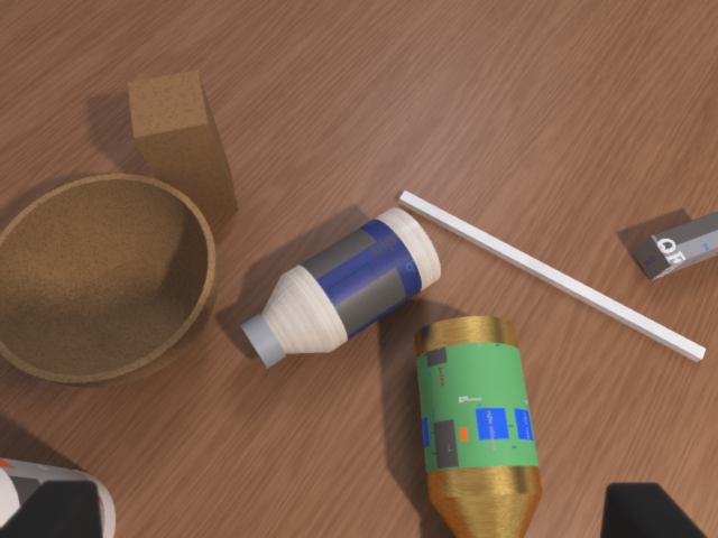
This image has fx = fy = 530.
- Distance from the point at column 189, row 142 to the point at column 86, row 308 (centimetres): 13.0 centimeters
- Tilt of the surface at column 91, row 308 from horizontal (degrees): 0 deg
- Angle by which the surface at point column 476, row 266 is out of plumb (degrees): 90 deg
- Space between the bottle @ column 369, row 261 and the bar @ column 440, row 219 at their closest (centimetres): 3.0 centimeters
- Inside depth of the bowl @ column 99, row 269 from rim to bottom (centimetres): 5.9 centimeters
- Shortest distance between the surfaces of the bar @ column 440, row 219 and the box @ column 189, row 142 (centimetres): 11.5 centimeters
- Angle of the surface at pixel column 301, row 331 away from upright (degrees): 42 deg
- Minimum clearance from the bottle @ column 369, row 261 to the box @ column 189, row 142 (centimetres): 7.4 centimeters
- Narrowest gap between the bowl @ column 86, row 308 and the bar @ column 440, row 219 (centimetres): 13.6 centimeters
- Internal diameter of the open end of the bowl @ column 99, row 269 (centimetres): 11.7 centimeters
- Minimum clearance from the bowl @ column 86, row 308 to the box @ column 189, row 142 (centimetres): 0.5 centimeters
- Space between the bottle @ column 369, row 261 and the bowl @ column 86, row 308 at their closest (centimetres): 1.8 centimeters
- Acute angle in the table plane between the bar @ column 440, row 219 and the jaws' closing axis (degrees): 32 deg
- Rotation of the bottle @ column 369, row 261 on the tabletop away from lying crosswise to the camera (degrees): 35 deg
